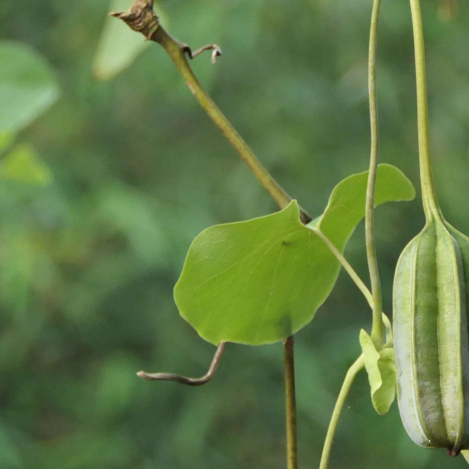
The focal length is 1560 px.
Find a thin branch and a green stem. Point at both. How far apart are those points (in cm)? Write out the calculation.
Thin branch: at (219, 117), depth ≈ 31.1 cm
Green stem: at (371, 152), depth ≈ 28.8 cm
Gap in the image plane ≈ 2.9 cm
Depth gap = 31.1 - 28.8 = 2.3 cm
Distance = √(gap in the image plane² + depth gap²) = √(2.9² + 2.3²) = 3.7 cm
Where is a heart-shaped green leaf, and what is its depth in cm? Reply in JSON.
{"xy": [274, 266], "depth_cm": 31.6}
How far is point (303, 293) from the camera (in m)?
0.323
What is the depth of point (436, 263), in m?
0.265
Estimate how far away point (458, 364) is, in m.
0.260
